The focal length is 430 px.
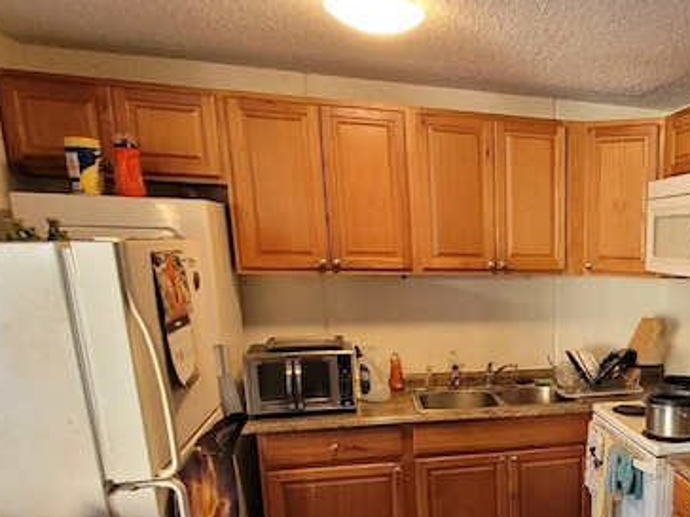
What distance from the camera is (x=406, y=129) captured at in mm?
2097

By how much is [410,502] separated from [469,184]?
1572 mm

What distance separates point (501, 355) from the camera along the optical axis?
2472mm

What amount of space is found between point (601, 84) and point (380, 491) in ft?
7.33

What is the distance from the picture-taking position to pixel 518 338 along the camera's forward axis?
2.48 meters

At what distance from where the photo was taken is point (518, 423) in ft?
6.39

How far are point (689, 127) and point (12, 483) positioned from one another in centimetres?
268

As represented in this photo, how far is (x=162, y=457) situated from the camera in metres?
1.00

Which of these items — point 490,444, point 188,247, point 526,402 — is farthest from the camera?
point 526,402

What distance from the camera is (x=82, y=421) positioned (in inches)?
37.6

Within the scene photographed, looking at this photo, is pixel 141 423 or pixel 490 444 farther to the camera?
pixel 490 444

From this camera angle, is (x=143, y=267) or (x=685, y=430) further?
(x=685, y=430)

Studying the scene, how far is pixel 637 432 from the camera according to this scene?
5.33ft

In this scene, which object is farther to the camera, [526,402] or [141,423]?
[526,402]

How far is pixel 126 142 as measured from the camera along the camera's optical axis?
179 centimetres

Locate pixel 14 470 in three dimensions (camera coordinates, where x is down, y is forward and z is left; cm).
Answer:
(47, 95, 73)

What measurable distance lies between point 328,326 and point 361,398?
0.44m

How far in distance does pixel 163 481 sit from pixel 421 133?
5.83ft

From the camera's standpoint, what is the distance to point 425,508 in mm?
1926

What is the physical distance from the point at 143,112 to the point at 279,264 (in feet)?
2.80

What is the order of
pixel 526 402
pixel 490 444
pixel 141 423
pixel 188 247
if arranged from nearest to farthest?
pixel 141 423, pixel 188 247, pixel 490 444, pixel 526 402

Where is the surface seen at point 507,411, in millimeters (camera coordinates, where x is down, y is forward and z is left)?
(736, 1934, -776)

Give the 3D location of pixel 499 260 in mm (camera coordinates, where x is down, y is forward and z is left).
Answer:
(21, 2175, -806)
